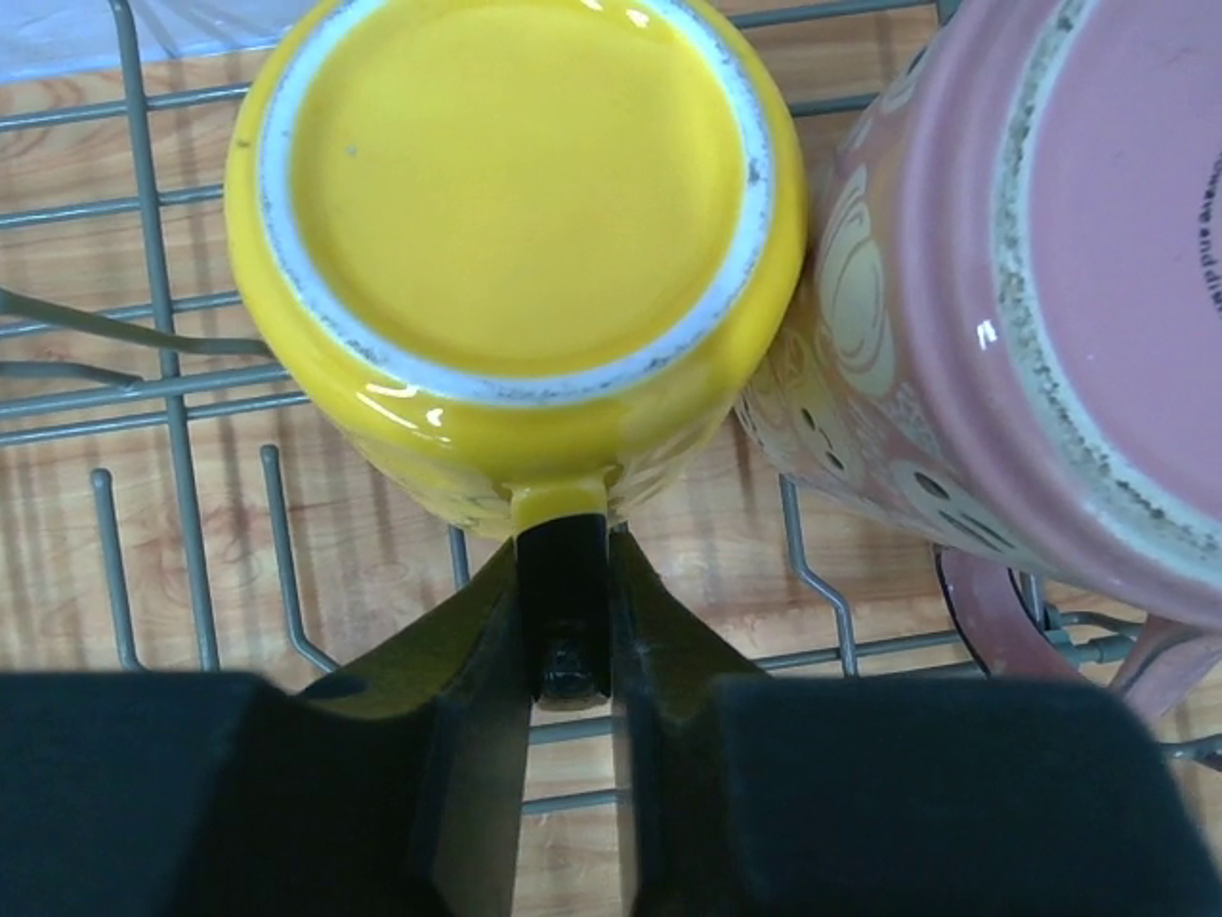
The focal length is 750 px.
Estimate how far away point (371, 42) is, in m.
0.101
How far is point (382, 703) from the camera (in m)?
0.066
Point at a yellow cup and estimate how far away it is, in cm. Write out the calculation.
Position in the image: (518, 191)
Endpoints: (233, 269), (799, 269)
Span in pixels = 799 - 233 = 566 px
Actual span ≈ 7.5 cm
Distance = focal length × actual span / span in pixels = 750 × 7.5 / 566 = 9.9 cm
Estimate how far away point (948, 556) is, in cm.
18.0
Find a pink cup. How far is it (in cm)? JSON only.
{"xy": [1032, 287], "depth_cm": 7.4}
